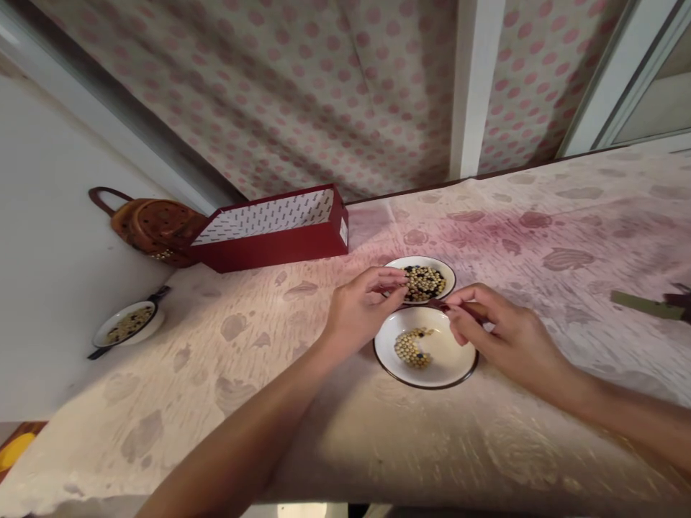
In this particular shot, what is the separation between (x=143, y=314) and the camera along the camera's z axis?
0.460m

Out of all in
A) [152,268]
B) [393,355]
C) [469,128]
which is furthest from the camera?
[152,268]

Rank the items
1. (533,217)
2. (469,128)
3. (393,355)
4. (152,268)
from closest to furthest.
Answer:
(393,355), (533,217), (469,128), (152,268)

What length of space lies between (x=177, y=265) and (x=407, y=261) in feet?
1.962

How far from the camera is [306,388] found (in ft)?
0.757

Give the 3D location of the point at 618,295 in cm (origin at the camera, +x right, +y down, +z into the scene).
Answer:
(34.0, 6.0, 27.1)

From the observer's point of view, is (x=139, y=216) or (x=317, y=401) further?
(x=139, y=216)

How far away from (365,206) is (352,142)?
0.268 meters

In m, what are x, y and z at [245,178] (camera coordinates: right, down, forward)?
(-0.322, -0.347, 0.730)

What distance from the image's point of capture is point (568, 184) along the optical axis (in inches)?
17.63

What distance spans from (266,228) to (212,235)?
0.141m

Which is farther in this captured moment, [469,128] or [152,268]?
[152,268]

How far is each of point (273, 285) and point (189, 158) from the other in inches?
28.49

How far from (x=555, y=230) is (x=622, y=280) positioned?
137mm

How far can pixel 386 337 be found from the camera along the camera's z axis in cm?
28.6

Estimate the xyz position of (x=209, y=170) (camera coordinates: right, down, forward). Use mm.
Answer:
(-504, -439, 843)

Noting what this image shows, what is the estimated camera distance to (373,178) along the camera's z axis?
0.724 metres

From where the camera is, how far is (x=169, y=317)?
0.468 meters

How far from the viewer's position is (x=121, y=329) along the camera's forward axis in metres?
0.438

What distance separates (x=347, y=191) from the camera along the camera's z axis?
29.61 inches

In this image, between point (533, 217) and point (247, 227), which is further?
point (247, 227)

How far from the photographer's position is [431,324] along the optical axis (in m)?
0.298

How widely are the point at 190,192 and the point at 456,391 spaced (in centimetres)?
83.4
